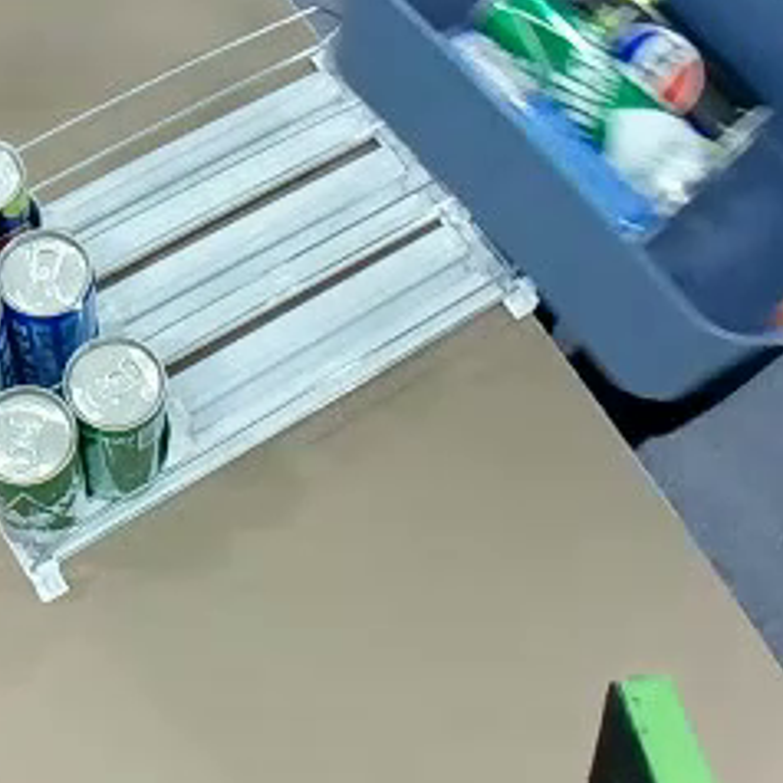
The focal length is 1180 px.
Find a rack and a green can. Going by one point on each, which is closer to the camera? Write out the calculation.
Rack: at (274, 248), depth ≈ 78.3 cm
Green can: at (113, 379), depth ≈ 59.1 cm
Comparison: 59.1 < 78.3
Closer: green can
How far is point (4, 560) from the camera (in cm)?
69.0
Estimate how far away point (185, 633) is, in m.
0.682
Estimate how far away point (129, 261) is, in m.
0.769
